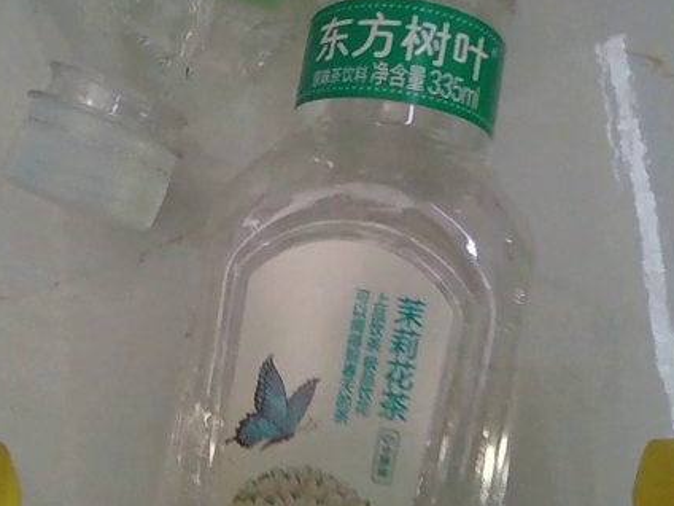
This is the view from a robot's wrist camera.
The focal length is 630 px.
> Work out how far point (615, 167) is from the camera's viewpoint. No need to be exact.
Depth: 147 mm.
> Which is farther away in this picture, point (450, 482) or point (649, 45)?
I'd go with point (649, 45).
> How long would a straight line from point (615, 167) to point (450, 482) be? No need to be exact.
Straight line: 89 mm.
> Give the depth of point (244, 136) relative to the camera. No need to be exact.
It's roughly 157 mm from the lens.
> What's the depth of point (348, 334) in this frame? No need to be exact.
Looks like 96 mm.
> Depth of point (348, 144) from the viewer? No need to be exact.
That's 107 mm.
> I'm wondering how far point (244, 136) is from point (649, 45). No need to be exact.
I'd say 100 mm.
